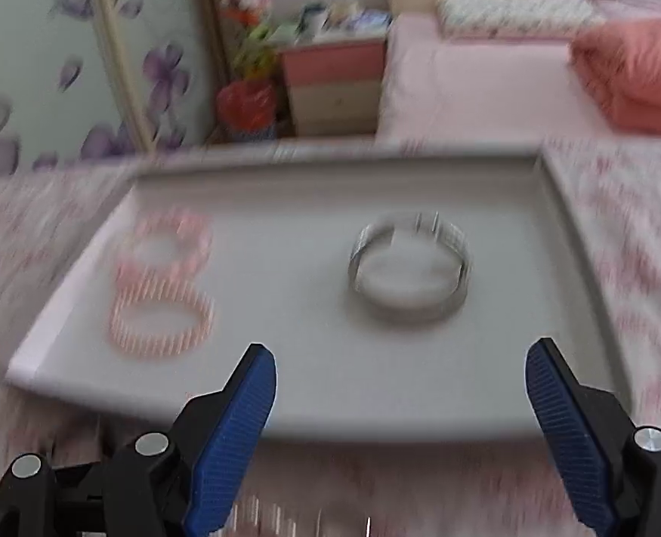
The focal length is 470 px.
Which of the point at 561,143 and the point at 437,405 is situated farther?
the point at 561,143

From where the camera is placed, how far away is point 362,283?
0.851 ft

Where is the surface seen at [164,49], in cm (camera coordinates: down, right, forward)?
(-87.2, -71.5, 168.5)

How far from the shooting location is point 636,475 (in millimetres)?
62

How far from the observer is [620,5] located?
4.836 feet

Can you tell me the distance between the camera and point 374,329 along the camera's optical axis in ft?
0.796

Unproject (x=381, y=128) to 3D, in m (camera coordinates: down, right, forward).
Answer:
(-0.357, 0.126, 1.144)

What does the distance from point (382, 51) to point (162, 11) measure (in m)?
0.948

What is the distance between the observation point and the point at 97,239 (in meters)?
0.323

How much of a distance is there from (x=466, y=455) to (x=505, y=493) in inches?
0.96

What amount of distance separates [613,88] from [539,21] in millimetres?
680

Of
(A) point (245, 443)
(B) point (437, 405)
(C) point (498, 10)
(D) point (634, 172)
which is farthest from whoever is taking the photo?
(C) point (498, 10)

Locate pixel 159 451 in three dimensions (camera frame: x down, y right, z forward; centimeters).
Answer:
(3.3, -3.2, 7.6)

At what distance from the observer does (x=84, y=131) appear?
132.3 cm

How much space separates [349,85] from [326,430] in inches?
74.68

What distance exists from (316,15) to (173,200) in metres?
1.798

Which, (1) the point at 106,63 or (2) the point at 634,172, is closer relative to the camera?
(2) the point at 634,172

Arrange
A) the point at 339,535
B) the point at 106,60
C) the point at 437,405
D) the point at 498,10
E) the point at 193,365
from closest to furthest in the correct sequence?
the point at 339,535
the point at 437,405
the point at 193,365
the point at 106,60
the point at 498,10

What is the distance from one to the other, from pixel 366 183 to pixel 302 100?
5.822ft

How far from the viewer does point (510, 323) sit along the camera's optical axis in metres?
0.228

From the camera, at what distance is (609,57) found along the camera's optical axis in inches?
36.32

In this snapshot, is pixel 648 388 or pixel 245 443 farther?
pixel 648 388

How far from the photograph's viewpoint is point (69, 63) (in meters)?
1.200
